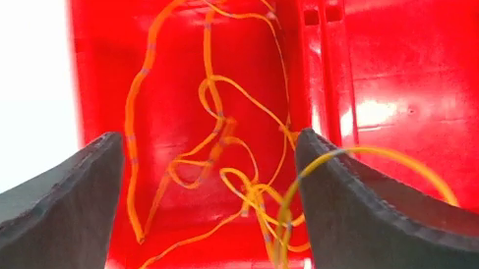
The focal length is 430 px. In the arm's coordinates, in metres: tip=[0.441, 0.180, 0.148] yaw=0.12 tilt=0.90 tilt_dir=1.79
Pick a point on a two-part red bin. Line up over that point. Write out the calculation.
Two-part red bin: pixel (445, 20)
Going straight down, the gripper lands at: (236, 119)
Error right in the image ~ 0.129 m
Error up in the image ~ 0.061 m
Image right, in the arm's axes = (cos(yaw), sin(yaw)) = (cos(0.12), sin(0.12)) = (0.993, 0.120)
Image up, in the arm's axes = (-sin(yaw), cos(yaw)) = (-0.120, 0.993)
Move = error right * image right + error up * image up = 0.129 * (0.993, 0.120) + 0.061 * (-0.120, 0.993) = (0.121, 0.076) m
Goal = tip + move = (0.441, 0.180) + (0.121, 0.076) = (0.562, 0.256) m
Length of the move = sqrt(0.121**2 + 0.076**2) = 0.143 m
Lined up before the move (within 0.02 m)? 0.143 >= 0.02, so no
